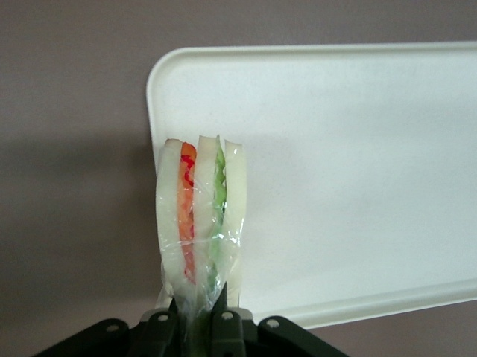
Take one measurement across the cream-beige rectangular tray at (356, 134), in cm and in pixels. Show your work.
Actual size: about 27.0 cm
Edges: (311, 46), (317, 326)
Apparent size = sqrt((317 - 311)^2 + (326 - 46)^2) = 280 px
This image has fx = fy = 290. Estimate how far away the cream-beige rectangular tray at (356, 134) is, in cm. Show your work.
Depth = focal length * actual size / apparent size = 290 * 27.0 / 280 = 28.0 cm
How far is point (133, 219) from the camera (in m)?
0.251
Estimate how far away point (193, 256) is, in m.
0.131
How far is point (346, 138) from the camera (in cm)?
26.5
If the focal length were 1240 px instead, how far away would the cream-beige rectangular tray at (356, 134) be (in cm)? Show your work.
Depth = focal length * actual size / apparent size = 1240 * 27.0 / 280 = 119.6 cm
